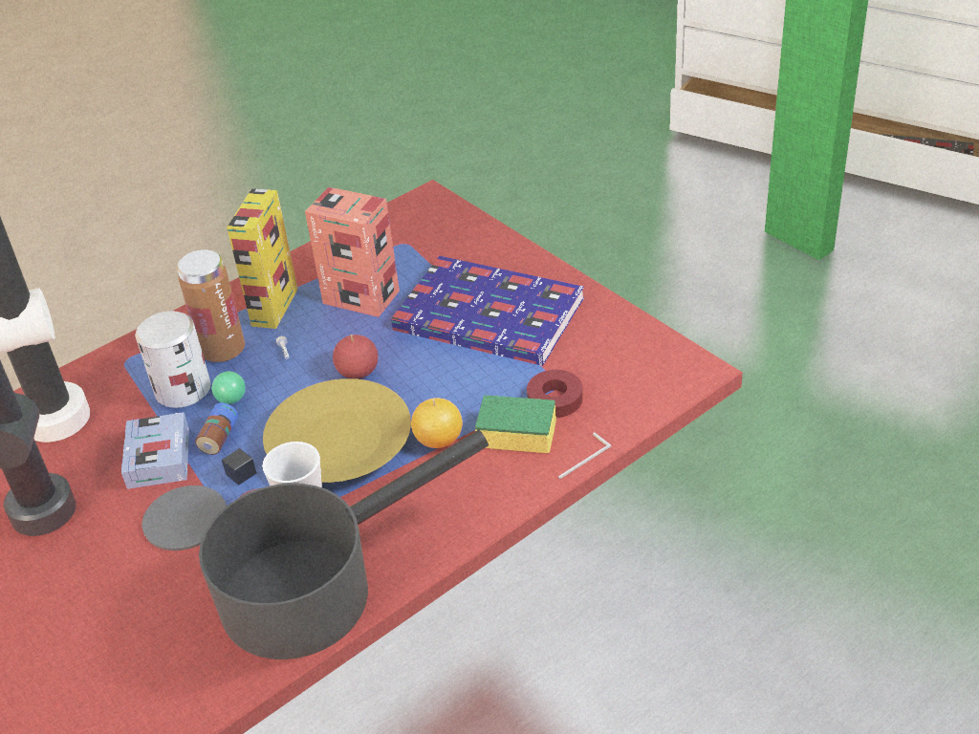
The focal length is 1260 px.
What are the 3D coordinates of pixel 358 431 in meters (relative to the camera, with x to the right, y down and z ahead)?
(-0.164, 0.081, 1.591)

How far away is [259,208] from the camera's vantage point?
1.686 metres

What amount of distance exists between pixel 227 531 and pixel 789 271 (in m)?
1.802

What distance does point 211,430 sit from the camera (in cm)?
156.9

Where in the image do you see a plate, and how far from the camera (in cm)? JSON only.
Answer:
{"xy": [342, 425], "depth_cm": 160.1}

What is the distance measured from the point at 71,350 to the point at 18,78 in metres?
1.398

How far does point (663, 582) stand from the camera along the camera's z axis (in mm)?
2221

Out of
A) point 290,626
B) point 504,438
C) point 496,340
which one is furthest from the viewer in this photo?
point 496,340

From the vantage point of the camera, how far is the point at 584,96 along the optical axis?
3521mm

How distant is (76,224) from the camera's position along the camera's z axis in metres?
3.208

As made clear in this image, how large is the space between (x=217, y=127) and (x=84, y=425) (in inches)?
80.39

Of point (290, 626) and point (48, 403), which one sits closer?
point (290, 626)

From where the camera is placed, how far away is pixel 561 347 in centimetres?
169.4

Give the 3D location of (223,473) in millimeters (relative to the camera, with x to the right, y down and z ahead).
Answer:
(-328, 131, 1557)

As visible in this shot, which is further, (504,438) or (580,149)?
(580,149)

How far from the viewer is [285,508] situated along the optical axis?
1425 mm

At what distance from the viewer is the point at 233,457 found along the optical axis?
5.045 ft

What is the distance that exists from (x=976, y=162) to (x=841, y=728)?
150.9 cm

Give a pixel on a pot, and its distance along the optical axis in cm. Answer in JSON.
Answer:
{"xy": [300, 557], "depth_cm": 144.1}
